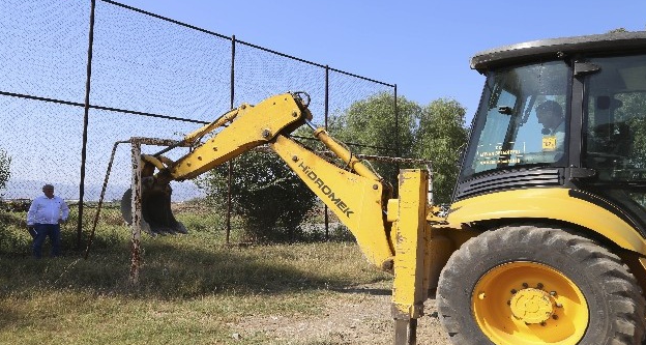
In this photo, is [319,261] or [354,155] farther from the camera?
[319,261]

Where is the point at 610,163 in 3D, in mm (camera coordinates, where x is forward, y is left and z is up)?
(4082, -2029, 66)

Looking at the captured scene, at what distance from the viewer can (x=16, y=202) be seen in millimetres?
10014

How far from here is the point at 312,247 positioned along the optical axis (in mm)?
12097

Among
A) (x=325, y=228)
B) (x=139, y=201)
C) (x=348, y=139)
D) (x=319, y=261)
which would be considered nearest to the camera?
(x=139, y=201)

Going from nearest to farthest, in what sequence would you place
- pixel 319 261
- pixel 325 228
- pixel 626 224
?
pixel 626 224 < pixel 319 261 < pixel 325 228

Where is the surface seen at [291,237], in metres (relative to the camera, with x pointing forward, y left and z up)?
(14.24, 0.78, -1.61)

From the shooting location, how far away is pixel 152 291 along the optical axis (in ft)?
23.2

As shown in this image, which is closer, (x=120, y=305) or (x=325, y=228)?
(x=120, y=305)

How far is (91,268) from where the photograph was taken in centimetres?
768

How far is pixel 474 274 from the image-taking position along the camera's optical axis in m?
4.11

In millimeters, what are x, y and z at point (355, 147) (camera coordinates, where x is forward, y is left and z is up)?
(14510, -818, 624)

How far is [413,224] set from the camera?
14.6ft

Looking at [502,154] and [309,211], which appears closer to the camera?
[502,154]

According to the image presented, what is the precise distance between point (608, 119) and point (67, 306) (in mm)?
5435

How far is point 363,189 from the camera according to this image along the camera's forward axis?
5.69 meters

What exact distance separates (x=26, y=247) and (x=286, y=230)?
643cm

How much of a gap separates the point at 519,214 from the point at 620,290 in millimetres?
787

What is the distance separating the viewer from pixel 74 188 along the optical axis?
874cm

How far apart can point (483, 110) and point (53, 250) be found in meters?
7.19

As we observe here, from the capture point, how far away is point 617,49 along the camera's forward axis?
417 centimetres

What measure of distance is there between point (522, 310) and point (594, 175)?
108cm

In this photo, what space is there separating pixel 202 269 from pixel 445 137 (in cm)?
2311
